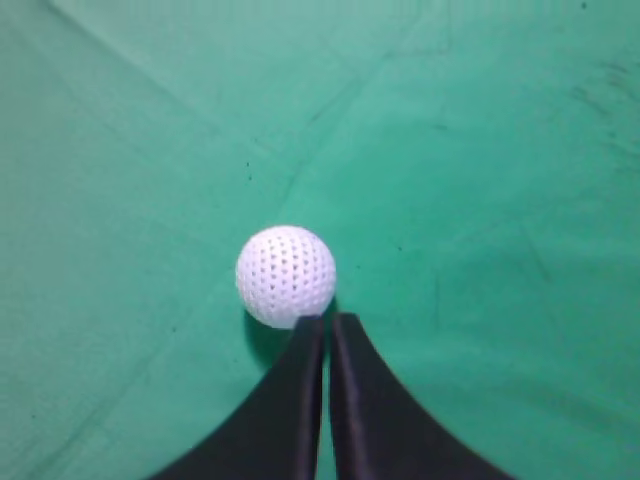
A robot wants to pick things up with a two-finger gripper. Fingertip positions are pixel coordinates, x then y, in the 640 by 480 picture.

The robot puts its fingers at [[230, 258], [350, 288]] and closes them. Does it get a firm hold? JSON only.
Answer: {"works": true}

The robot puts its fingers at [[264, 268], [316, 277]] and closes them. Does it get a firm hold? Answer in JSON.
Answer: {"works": false, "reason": "too_narrow"}

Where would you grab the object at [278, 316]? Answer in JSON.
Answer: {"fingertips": [[243, 338], [329, 217]]}

